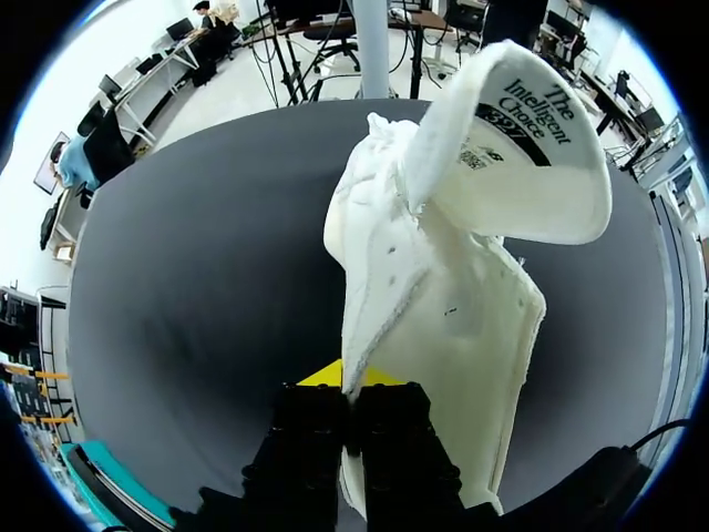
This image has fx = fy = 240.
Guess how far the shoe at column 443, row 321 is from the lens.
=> 154 mm
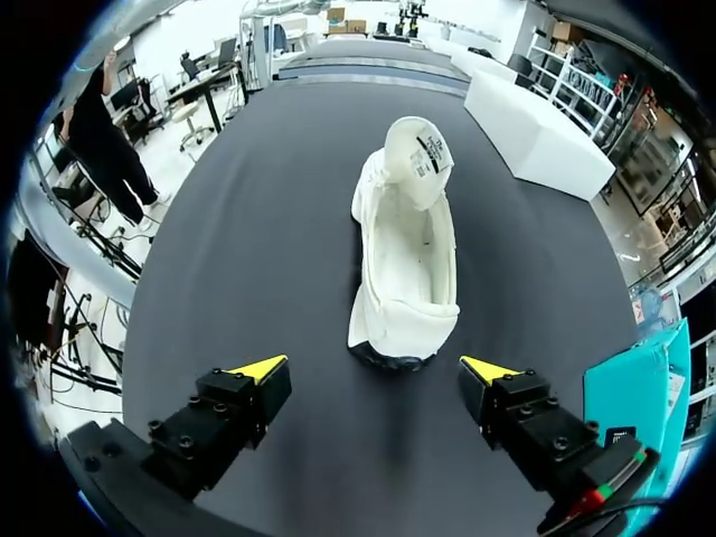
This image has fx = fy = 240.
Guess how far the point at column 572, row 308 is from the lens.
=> 271 mm
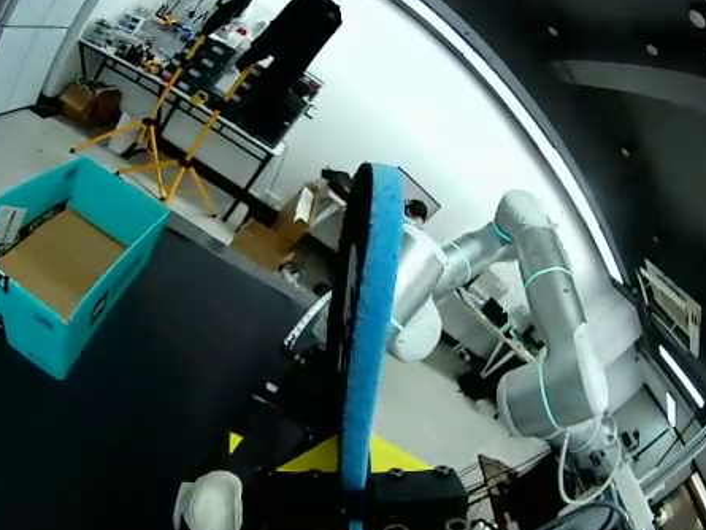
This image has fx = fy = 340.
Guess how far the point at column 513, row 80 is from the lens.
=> 2375 mm
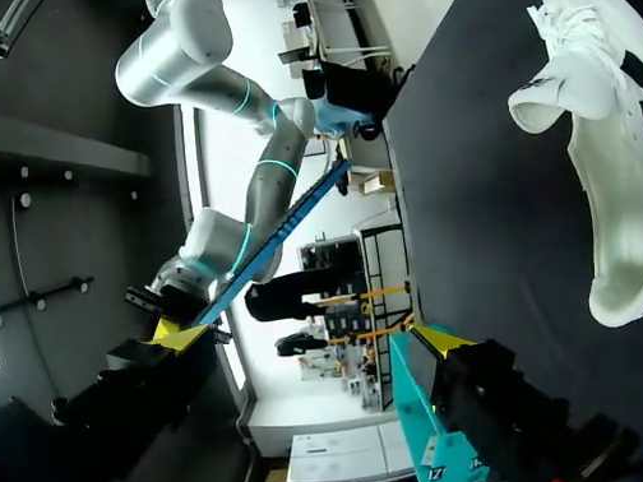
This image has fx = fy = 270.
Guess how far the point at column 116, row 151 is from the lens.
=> 2000 mm
